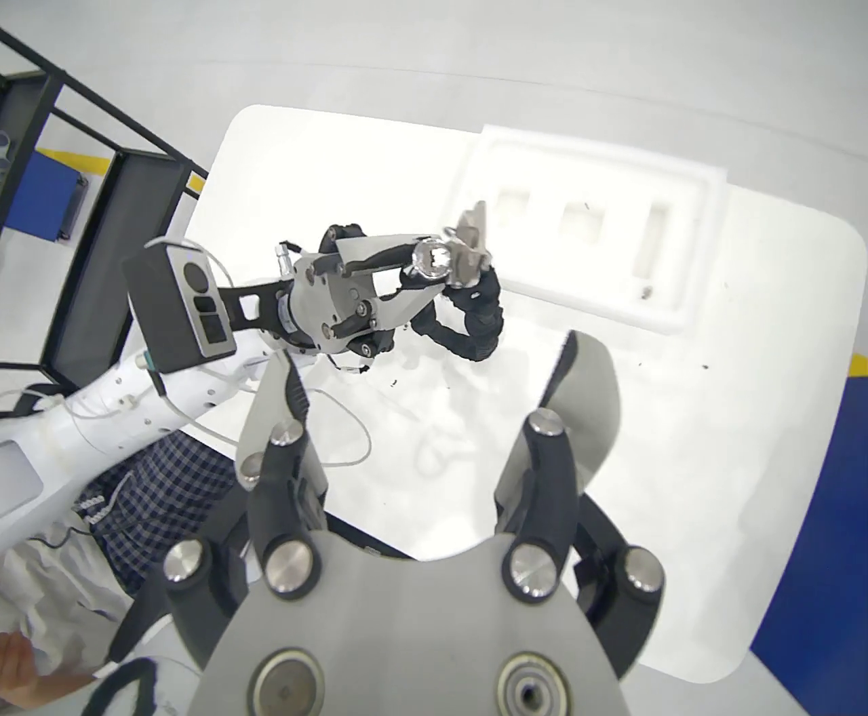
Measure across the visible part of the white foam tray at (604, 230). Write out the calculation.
Actual size ≈ 21.2 cm
Opposite edges: (561, 304), (601, 143)
Size in the image = √((601 − 561)² + (304 − 143)²) = 166 px
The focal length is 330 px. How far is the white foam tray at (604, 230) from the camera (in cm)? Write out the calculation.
Distance from the camera = focal length × actual size ÷ size in the image = 330 × 21.2 ÷ 166 = 42.1 cm
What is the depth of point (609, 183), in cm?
39.6
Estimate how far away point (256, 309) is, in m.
0.263
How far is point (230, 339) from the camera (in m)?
0.198
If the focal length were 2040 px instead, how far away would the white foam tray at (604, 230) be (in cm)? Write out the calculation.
Distance from the camera = focal length × actual size ÷ size in the image = 2040 × 21.2 ÷ 166 = 260.5 cm
